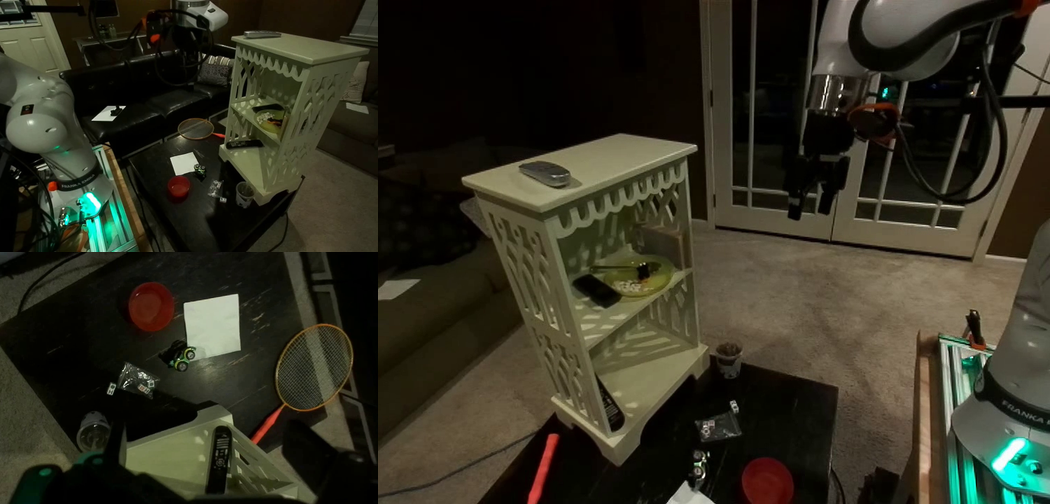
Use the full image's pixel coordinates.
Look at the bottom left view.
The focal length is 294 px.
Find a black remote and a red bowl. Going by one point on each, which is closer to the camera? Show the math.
Black remote: at (220, 457), depth ≈ 89.0 cm
Red bowl: at (150, 307), depth ≈ 80.5 cm
Comparison: 80.5 < 89.0
Answer: red bowl
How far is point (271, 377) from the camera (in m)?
0.97
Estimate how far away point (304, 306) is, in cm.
139.6
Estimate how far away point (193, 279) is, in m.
0.81
